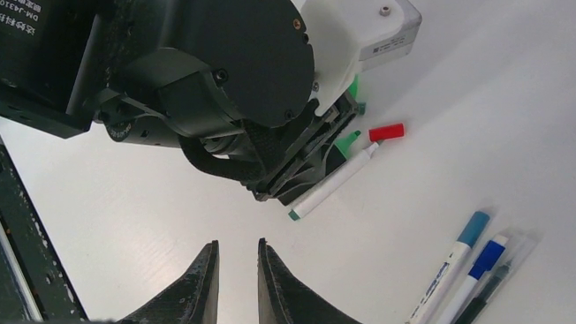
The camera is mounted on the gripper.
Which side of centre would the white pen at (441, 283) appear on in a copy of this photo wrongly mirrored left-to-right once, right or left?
left
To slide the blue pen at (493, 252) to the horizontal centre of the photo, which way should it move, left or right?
left
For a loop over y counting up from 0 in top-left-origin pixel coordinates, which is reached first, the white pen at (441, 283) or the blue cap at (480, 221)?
the blue cap
